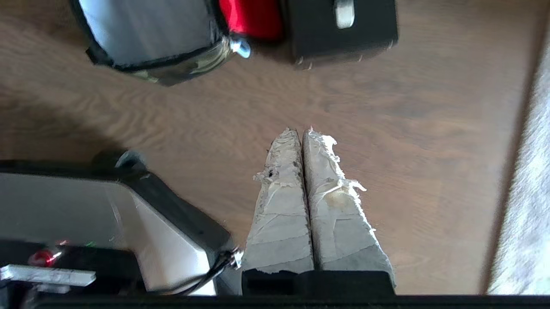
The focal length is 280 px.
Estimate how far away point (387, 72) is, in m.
0.567
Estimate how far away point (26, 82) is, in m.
0.595
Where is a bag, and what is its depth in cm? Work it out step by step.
Position in the image: (159, 39)
Edge pixels: (90, 42), (235, 42)
Apparent size = 235 - 90 = 145 px
True size ≈ 22.4 cm
Distance = focal length · true size / apparent size = 280 · 22.4 / 145 = 43.3 cm
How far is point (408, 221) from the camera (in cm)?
62.0
